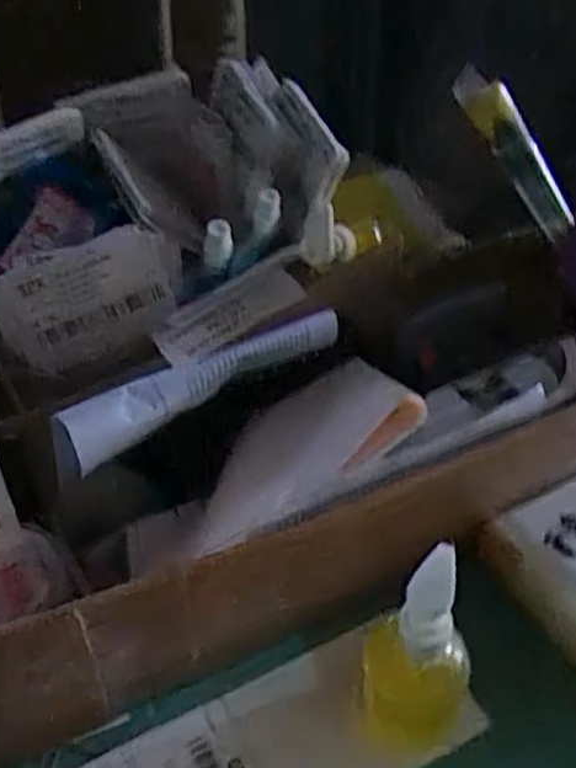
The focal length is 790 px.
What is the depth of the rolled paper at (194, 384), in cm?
55.3
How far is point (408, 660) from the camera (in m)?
0.454
